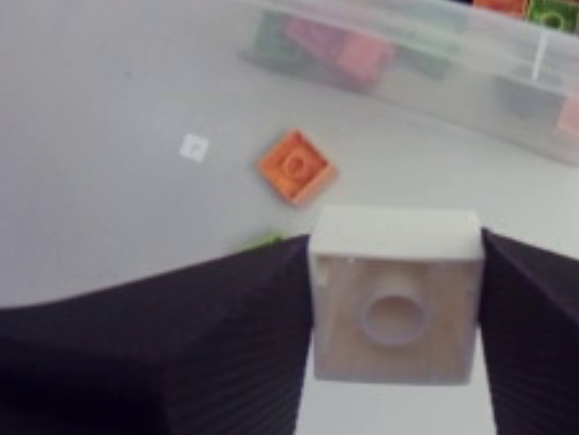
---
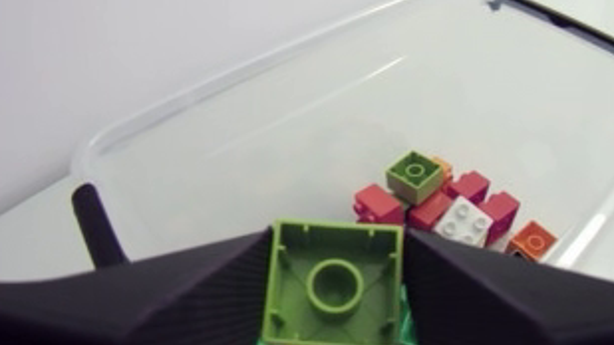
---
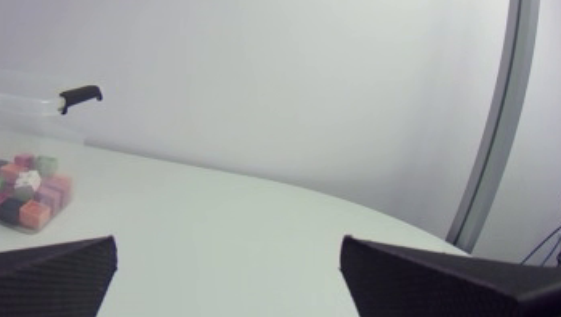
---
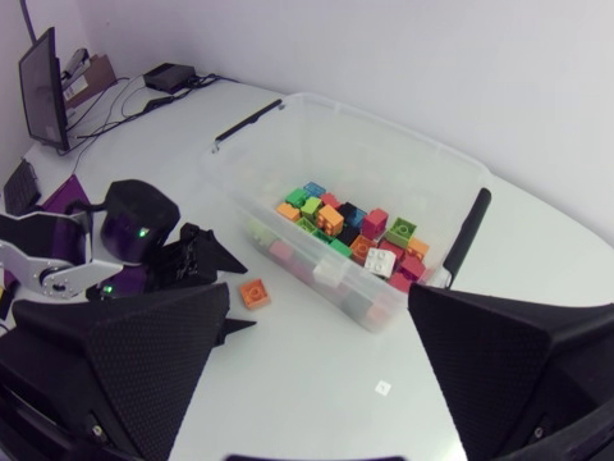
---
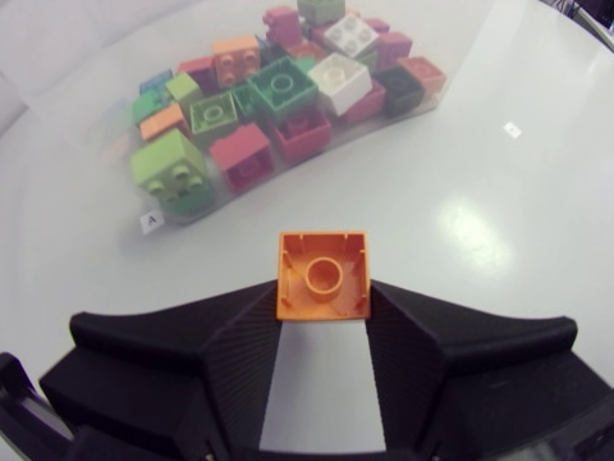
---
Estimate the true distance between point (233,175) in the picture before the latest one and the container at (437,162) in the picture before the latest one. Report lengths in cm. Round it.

25

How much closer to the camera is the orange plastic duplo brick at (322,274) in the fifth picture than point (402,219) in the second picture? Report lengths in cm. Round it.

21

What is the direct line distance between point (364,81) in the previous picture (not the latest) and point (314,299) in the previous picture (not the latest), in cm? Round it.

47

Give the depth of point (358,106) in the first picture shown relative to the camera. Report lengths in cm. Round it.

34

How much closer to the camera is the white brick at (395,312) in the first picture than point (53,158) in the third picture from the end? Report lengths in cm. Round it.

28

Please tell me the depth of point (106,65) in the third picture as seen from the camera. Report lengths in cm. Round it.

71

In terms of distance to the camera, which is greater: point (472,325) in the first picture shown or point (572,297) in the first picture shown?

point (472,325) in the first picture shown

